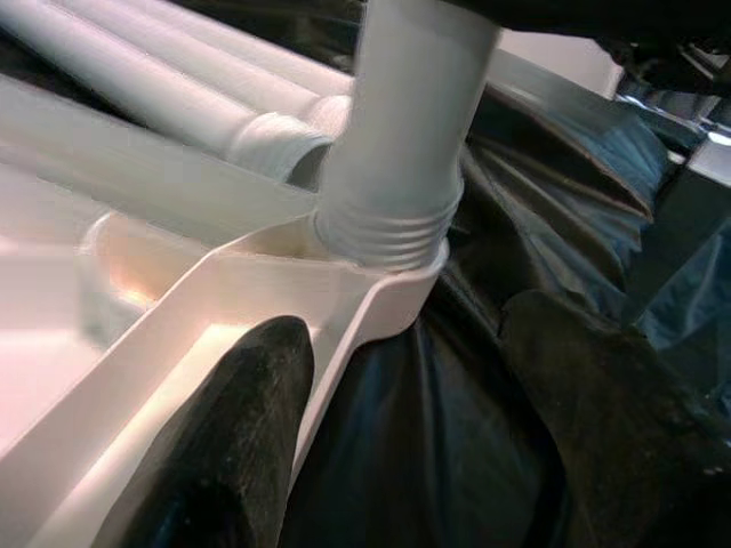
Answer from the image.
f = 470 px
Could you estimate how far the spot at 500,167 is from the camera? Approximately 12.7 inches.
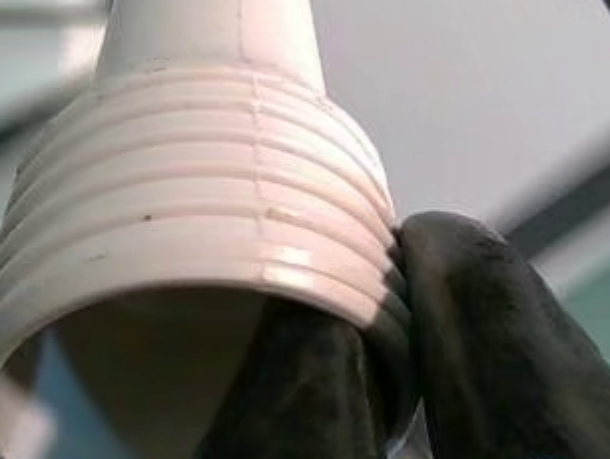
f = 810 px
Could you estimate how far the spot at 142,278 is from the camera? Approximately 2.6 inches.
